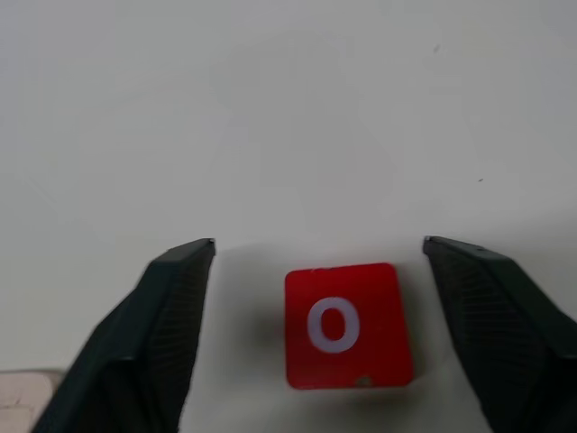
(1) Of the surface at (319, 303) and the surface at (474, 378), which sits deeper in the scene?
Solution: The surface at (319, 303).
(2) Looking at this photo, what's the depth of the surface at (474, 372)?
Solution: 0.077 m.
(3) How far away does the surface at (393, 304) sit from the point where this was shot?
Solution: 0.094 m.
